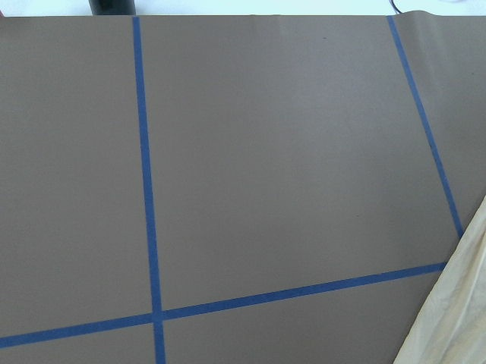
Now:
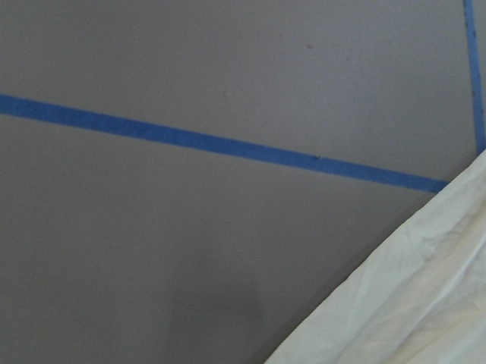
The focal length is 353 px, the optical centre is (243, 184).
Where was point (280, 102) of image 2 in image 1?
[351, 252]
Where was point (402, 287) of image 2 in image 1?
[436, 328]
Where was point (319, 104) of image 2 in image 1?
[369, 245]
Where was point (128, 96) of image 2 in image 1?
[287, 276]
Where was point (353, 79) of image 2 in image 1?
[382, 223]
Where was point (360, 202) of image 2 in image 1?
[404, 289]
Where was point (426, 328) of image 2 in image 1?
[454, 345]
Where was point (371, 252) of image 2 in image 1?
[417, 315]
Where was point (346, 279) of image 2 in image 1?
[408, 332]
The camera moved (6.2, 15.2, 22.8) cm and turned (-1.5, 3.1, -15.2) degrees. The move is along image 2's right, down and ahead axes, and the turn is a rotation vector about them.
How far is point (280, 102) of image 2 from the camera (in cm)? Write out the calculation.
Match in image 1: (351, 252)
Lens distortion: small
With the camera's turn undone = (351, 252) rotated by (1.5, -3.1, 15.2) degrees = (310, 265)
Shift in y = 265 − 102 = 163 px
Pixels from centre = 265 − 184 = 81 px
Depth = (focal length × move down − pixels from centre × move ahead) / shift = (353 × 15.2 − 81 × 22.8) / 163 = (5365.6 − 1846.8) / 163 = 3518.8 / 163 = 21.6 cm
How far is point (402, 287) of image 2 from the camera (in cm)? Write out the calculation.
Match in image 1: (436, 328)
Lens distortion: small
With the camera's turn undone = (436, 328) rotated by (1.5, -3.1, 15.2) degrees = (369, 355)
Shift in y = 355 − 287 = 68 px
Pixels from centre = 355 − 184 = 171 px
Depth = (focal length × move down − pixels from centre × move ahead) / shift = (353 × 15.2 − 171 × 22.8) / 68 = (5365.6 − 3898.8) / 68 = 1466.8 / 68 = 21.6 cm
